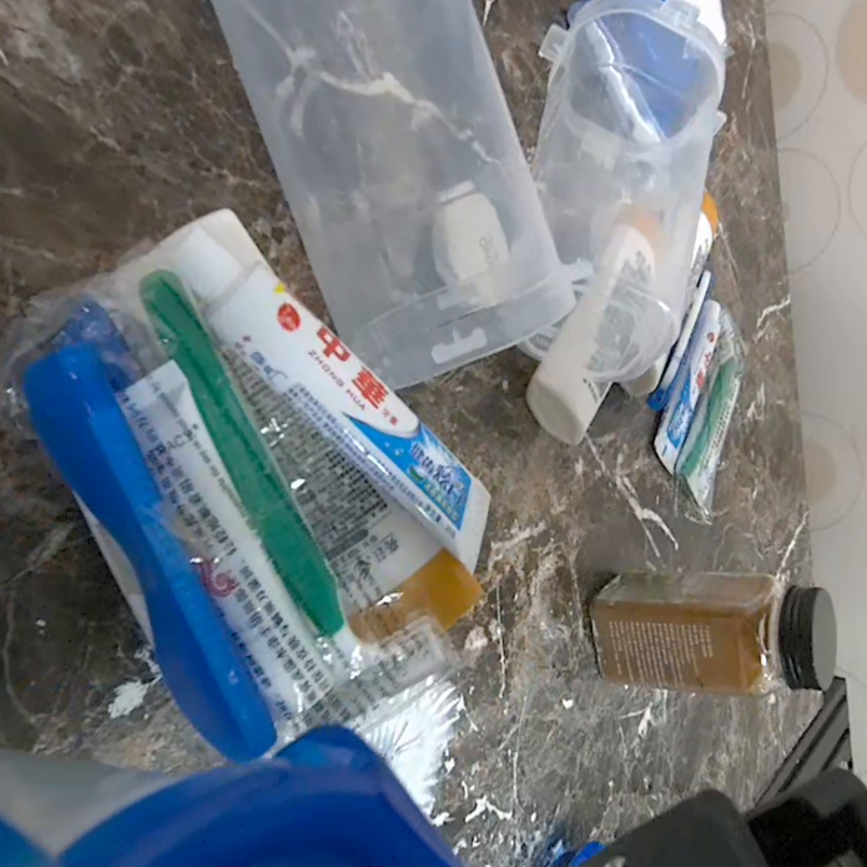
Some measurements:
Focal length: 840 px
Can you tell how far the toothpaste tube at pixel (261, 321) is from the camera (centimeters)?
19.3 cm
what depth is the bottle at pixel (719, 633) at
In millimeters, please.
374 mm
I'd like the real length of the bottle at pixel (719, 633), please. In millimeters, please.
110 mm
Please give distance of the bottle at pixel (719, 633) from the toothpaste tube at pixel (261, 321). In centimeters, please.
25.6 cm
